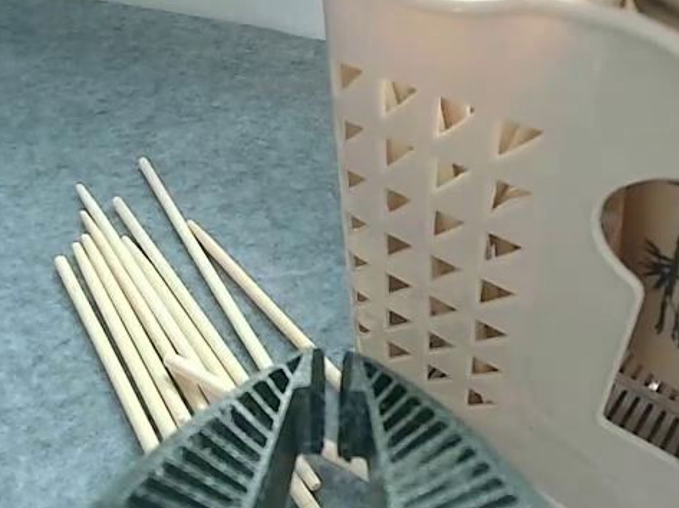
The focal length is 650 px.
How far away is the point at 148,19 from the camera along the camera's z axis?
1.756 feet

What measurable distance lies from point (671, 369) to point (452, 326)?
0.188 feet

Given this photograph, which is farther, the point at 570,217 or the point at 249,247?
the point at 249,247

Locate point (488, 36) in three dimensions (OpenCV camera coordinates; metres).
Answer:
(0.029, -0.042, 0.123)

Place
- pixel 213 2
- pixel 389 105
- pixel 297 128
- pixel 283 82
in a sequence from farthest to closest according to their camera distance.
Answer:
pixel 213 2
pixel 283 82
pixel 297 128
pixel 389 105

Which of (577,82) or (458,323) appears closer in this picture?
(577,82)

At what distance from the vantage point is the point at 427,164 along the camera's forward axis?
155mm

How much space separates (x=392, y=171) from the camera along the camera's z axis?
165mm

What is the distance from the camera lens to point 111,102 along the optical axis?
1.403ft

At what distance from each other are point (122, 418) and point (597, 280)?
175 millimetres

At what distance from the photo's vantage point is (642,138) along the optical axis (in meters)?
0.113

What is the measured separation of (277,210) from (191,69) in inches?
7.32

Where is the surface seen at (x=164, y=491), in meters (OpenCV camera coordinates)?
(-0.024, 0.032, 0.090)

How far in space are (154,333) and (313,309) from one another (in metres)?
0.065

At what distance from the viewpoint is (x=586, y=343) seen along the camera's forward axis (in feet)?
0.498

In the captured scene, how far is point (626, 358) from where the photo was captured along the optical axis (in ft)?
0.520

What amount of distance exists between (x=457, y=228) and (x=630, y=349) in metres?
0.050

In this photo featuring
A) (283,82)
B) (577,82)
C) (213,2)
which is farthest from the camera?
(213,2)

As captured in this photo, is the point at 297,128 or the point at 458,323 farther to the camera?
the point at 297,128

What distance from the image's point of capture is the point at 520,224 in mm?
145

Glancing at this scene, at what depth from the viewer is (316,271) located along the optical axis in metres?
0.294

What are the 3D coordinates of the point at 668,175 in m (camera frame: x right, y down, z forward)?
(0.059, -0.014, 0.114)

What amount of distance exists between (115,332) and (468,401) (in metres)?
0.145
